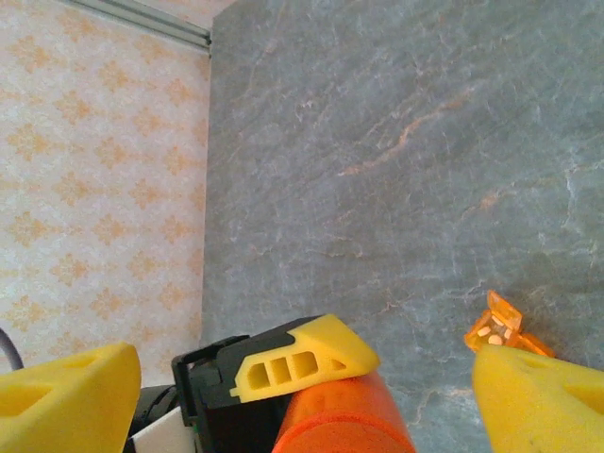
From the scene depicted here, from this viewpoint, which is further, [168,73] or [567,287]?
[168,73]

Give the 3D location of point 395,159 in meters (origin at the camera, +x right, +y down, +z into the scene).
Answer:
(0.098, -0.070, 0.401)

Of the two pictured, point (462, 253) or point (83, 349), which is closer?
point (462, 253)

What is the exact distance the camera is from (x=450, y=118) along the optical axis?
1.160 ft

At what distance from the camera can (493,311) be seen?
0.994 ft

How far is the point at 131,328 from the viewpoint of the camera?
0.727m

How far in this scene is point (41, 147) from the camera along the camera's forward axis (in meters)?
0.615

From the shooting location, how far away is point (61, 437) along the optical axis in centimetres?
6.4

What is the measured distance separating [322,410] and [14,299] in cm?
68.4

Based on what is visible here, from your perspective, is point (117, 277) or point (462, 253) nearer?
point (462, 253)

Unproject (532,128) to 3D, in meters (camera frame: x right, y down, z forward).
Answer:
(0.187, -0.078, 0.301)

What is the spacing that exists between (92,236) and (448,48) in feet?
2.126

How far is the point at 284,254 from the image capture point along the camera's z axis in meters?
0.543

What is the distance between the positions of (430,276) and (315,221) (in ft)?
0.583

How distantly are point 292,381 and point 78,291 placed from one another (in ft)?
2.127

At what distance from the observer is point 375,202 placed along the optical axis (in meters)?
0.421

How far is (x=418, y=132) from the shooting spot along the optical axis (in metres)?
0.380
